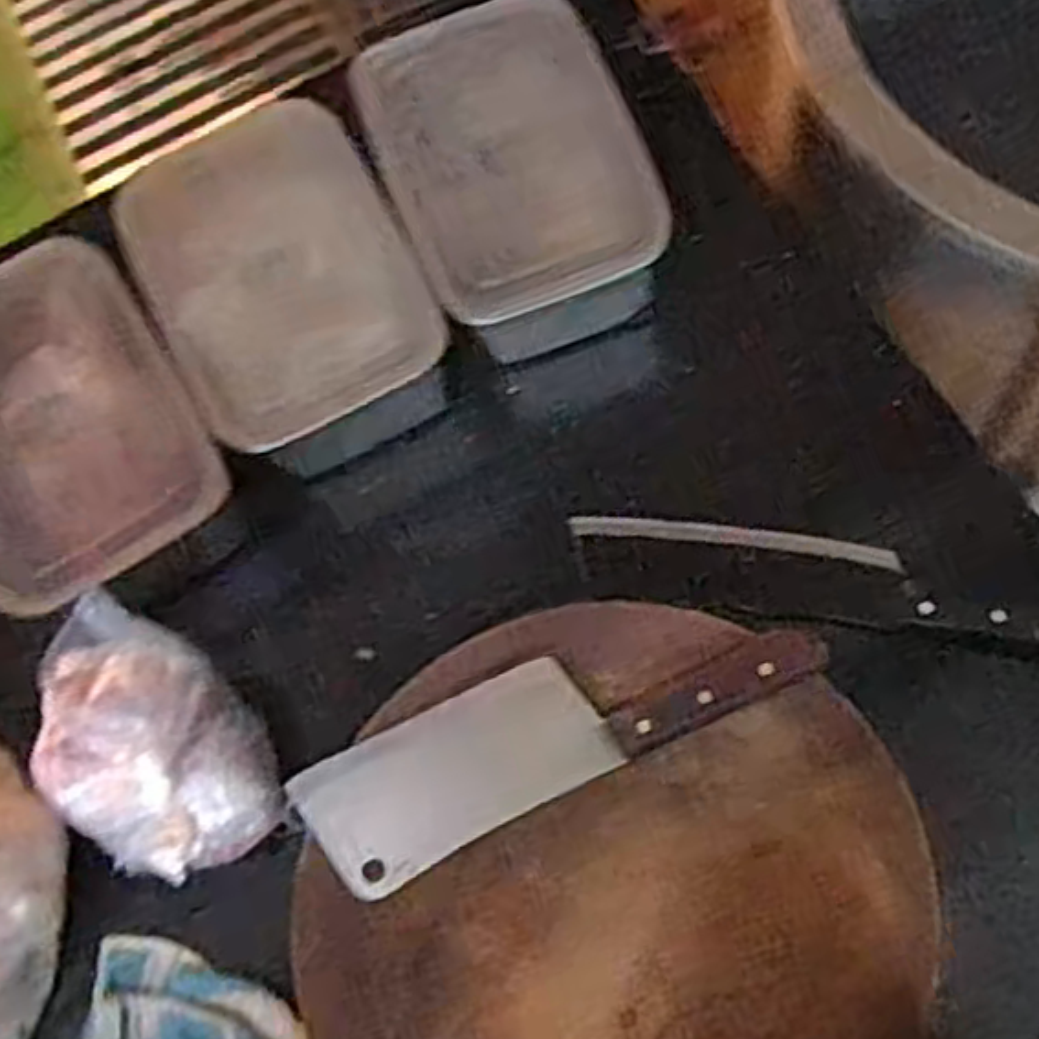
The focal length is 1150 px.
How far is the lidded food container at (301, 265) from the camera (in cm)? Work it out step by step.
Opposite edges: (205, 134), (372, 449)
True size: about 21.7 cm
Apparent size = sqrt((372 - 205)^2 + (449 - 134)^2) = 357 px
Distance from the camera = focal length * true size / apparent size = 1150 * 21.7 / 357 = 69.9 cm
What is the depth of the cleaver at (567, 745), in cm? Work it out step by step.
Opposite edges: (334, 872), (794, 631)
True size: about 29.3 cm
Apparent size = sqrt((794 - 334)^2 + (872 - 631)^2) = 519 px
Distance from the camera = focal length * true size / apparent size = 1150 * 29.3 / 519 = 64.9 cm
